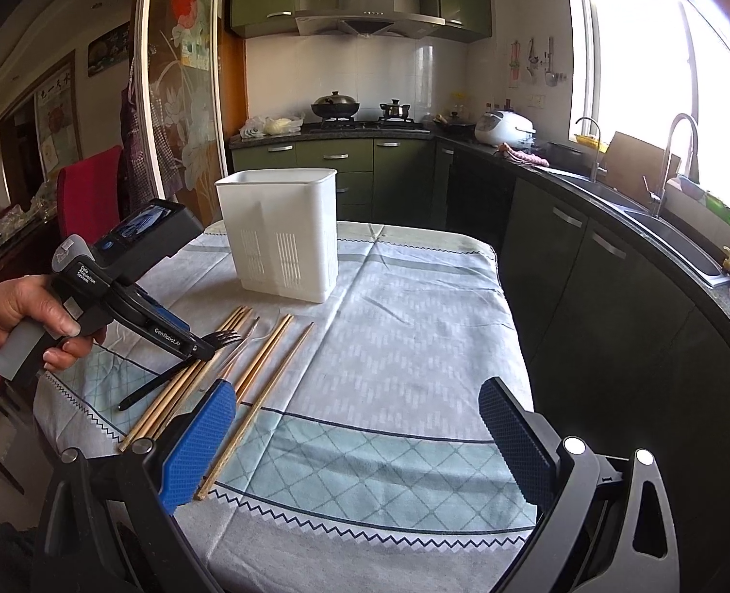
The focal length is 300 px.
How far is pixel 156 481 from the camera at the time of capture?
0.06 meters

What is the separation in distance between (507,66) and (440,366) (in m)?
2.16

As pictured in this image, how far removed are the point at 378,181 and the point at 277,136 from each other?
0.69 metres

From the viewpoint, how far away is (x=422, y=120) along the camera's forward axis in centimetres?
204.9

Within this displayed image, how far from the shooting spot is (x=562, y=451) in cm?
6.2

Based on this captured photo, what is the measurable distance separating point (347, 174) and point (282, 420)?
1739 mm

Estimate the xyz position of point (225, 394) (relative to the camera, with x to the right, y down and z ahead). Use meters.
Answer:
(-0.053, 0.038, 0.102)

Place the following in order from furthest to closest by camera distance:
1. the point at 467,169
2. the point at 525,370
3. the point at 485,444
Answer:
1. the point at 467,169
2. the point at 525,370
3. the point at 485,444

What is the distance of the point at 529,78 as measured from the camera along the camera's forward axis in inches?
49.85

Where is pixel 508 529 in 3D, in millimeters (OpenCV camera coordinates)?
(111, 175, 155)

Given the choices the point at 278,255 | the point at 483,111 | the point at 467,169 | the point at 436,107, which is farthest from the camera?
the point at 436,107

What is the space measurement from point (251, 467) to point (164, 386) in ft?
0.46

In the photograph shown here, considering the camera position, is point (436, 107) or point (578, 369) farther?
point (436, 107)

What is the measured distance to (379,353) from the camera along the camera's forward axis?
31.0 centimetres

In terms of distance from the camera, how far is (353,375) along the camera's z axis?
285 mm

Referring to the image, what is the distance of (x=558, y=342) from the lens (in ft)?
2.67

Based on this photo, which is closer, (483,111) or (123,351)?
(123,351)

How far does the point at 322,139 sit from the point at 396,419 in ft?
5.68

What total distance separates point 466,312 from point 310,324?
0.633 feet

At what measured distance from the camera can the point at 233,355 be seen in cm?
30.0

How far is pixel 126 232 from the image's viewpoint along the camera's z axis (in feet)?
0.57

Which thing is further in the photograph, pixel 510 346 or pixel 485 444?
pixel 510 346

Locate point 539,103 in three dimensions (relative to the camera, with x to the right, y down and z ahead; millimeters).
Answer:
(1050, -1145, 1274)
